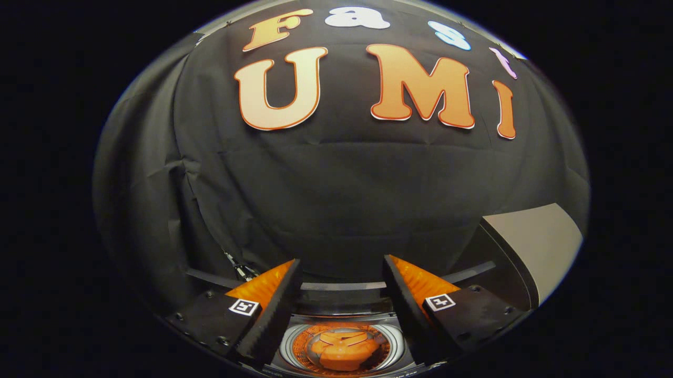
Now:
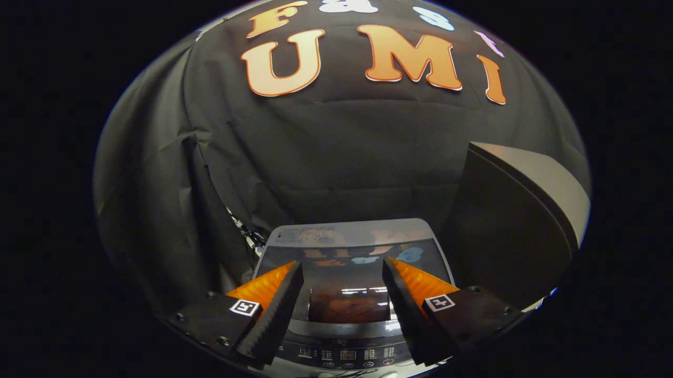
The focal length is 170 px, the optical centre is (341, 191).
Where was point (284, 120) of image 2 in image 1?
[277, 159]
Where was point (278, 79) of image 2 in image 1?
[272, 109]
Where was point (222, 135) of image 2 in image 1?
[212, 166]
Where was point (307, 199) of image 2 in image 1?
[299, 241]
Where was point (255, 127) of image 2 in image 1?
[247, 163]
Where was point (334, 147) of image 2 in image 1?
[330, 193]
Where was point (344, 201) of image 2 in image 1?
[337, 245]
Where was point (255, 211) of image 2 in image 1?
[246, 245]
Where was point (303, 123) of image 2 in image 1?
[298, 164]
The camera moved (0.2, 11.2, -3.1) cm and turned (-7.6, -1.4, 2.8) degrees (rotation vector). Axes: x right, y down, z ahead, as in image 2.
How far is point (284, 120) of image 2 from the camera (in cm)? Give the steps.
Same point in image 1: (277, 159)
Lens distortion: too large to triangulate
Estimated depth: about 52.0 cm
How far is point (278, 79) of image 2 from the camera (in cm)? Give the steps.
Same point in image 1: (272, 109)
Lens distortion: too large to triangulate
Estimated depth: about 41.9 cm
